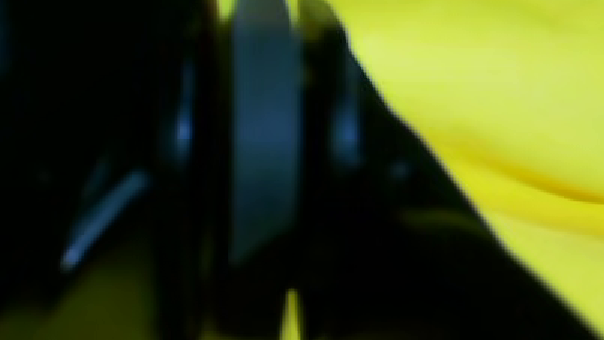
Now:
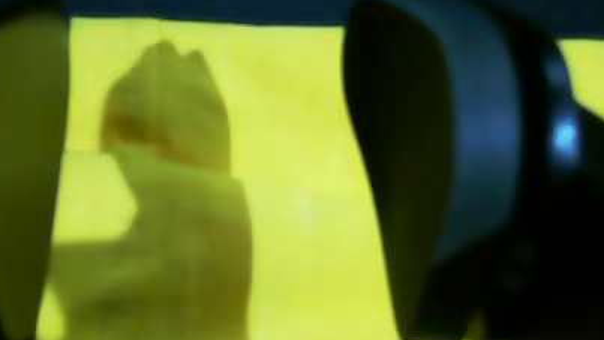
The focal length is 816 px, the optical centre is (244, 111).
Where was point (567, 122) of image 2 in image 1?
on the gripper
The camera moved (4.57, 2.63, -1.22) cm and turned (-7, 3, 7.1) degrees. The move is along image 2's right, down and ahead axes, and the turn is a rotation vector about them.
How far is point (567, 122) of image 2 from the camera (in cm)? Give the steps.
Same point in image 1: it moves with the camera, so can't triangulate
Depth ≈ 7.4 cm
